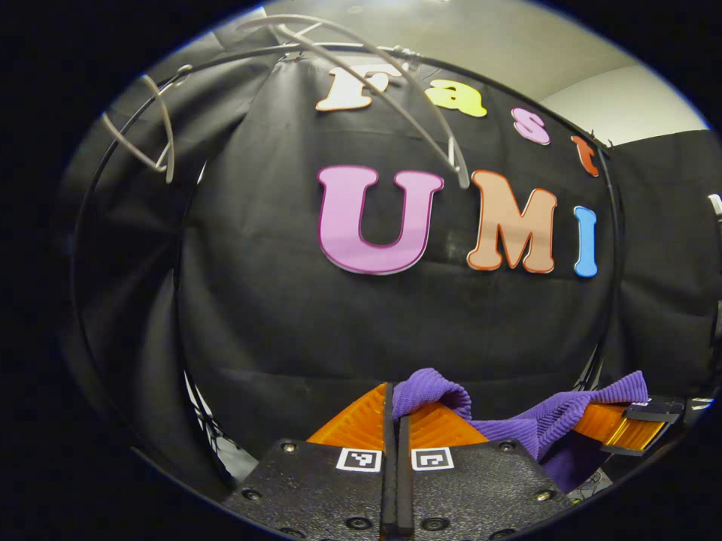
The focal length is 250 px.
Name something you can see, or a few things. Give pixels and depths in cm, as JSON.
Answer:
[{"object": "black cloth wall", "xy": [383, 316], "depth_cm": 53.3}]

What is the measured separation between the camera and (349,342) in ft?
1.74

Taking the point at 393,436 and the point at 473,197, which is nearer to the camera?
the point at 393,436

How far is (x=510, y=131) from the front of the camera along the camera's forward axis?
1.812 ft

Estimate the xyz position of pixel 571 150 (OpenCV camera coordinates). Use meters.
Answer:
(0.810, -0.566, 0.557)

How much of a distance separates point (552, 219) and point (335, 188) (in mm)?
609

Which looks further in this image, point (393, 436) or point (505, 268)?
point (505, 268)

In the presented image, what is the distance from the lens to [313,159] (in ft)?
1.74

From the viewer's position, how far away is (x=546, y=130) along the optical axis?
563 millimetres

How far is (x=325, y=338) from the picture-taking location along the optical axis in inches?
20.65

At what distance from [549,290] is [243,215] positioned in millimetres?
837

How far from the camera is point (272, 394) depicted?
0.50 m

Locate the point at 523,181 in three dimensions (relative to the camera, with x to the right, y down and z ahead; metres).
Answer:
(0.453, -0.298, 0.529)

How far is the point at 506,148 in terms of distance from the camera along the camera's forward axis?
54.4 centimetres

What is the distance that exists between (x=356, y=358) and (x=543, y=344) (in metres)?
0.54

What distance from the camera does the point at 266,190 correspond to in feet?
1.69

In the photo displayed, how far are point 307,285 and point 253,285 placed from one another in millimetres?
126
